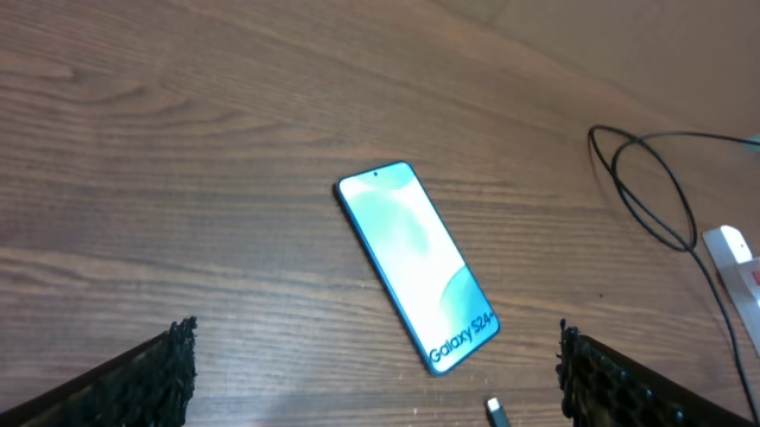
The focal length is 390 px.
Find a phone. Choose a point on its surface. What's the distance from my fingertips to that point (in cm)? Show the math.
Where the fingertips would meet: at (377, 350), depth ≈ 9.5 cm
Phone: at (444, 308), depth ≈ 28.6 cm
Forward = object depth - fingertip depth = 28.6 - 9.5 = 19.1 cm
Right of the fingertips ≈ 4.8 cm
Down from the fingertips ≈ 3.6 cm
Total distance = sqrt(forward^2 + right^2 + down^2) = sqrt(19.1^2 + 4.8^2 + 3.6^2) = 20.0 cm
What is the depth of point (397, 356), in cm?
26.1
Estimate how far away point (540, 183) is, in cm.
42.1
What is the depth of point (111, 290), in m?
0.205
